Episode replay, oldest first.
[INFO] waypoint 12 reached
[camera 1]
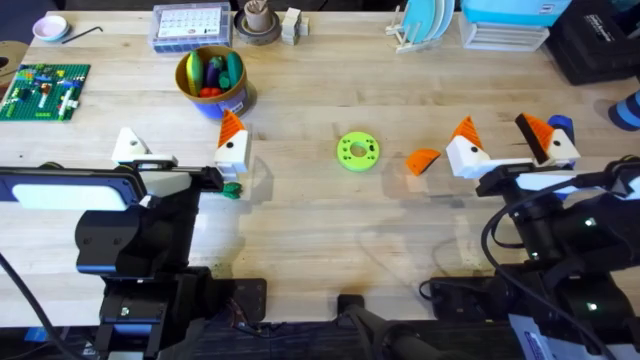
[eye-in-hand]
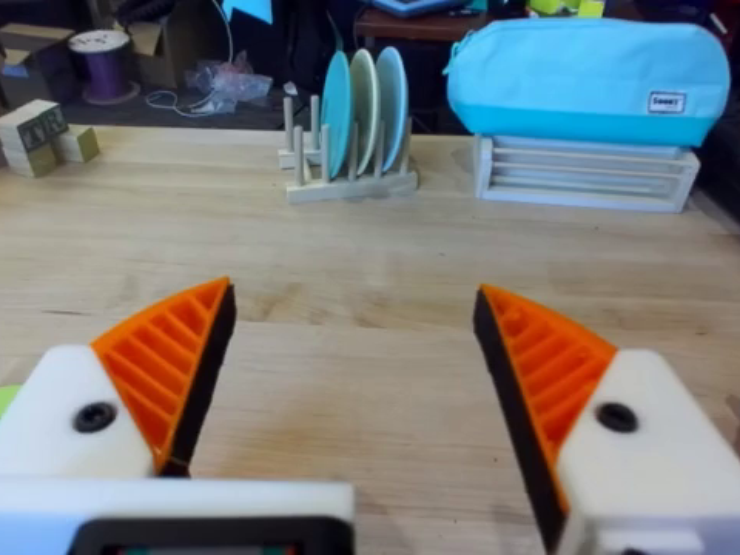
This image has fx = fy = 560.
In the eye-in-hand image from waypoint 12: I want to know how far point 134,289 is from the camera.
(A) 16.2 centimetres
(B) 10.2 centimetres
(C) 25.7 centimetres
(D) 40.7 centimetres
(D) 40.7 centimetres
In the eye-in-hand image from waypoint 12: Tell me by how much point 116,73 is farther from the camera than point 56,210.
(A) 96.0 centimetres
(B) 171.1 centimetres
(B) 171.1 centimetres
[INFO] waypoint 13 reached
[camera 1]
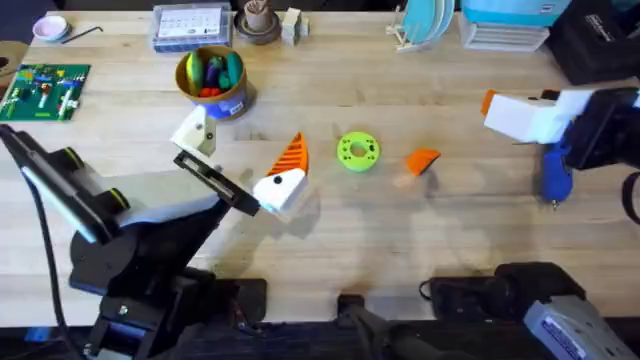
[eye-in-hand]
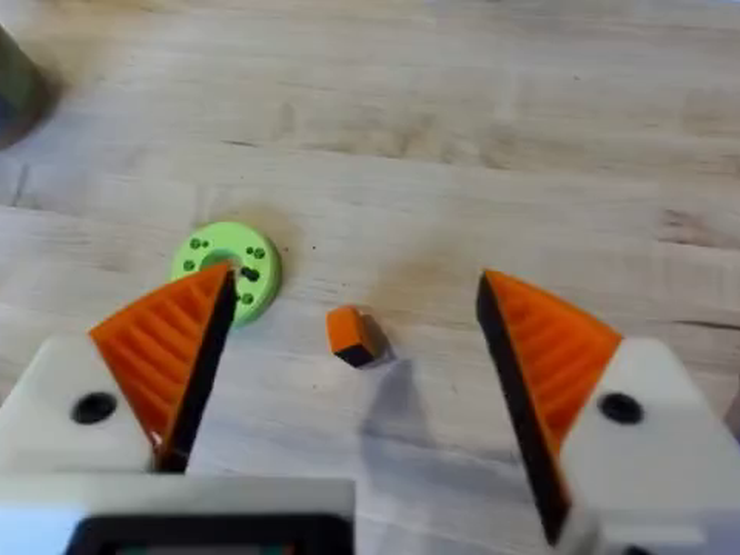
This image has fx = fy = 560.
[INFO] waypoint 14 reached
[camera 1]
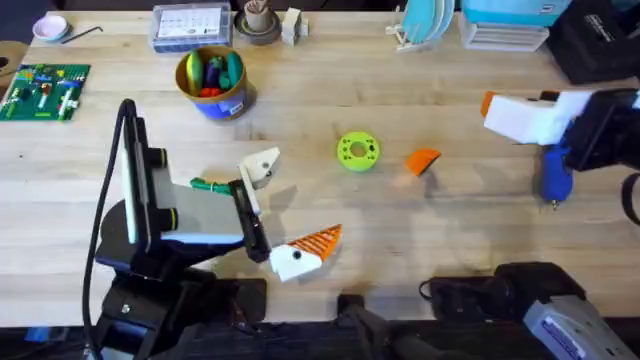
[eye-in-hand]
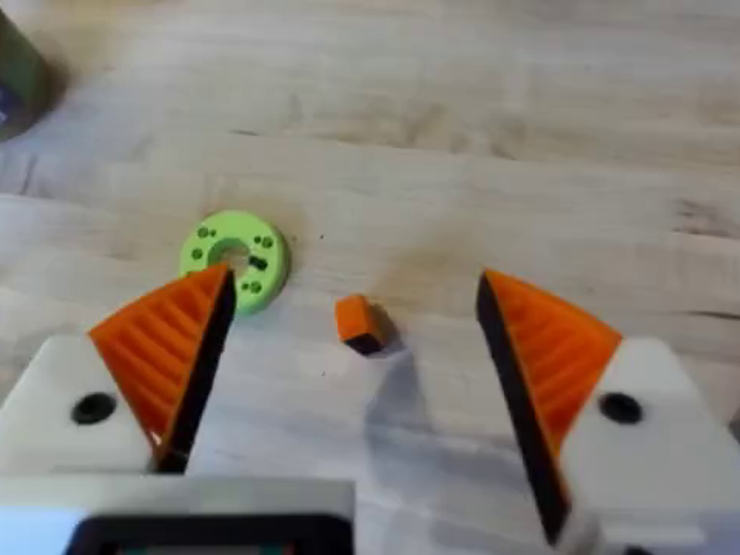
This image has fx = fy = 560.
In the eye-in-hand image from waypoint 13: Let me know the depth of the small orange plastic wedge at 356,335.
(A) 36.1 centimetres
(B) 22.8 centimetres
(A) 36.1 centimetres
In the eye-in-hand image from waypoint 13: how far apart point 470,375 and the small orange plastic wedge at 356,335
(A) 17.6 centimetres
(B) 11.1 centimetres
(B) 11.1 centimetres
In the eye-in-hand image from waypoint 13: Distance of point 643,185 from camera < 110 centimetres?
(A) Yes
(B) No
(A) Yes
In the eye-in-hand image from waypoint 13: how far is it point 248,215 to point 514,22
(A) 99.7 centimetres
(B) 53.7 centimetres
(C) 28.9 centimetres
(C) 28.9 centimetres
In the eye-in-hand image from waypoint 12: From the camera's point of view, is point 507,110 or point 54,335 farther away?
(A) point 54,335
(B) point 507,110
(B) point 507,110
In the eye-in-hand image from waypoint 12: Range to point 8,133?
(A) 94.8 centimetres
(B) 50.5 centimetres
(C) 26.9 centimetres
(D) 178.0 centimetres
(B) 50.5 centimetres
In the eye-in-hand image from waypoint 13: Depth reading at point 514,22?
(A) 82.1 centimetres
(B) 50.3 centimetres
(B) 50.3 centimetres
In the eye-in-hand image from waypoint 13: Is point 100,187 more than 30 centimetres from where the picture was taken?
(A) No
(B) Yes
(B) Yes
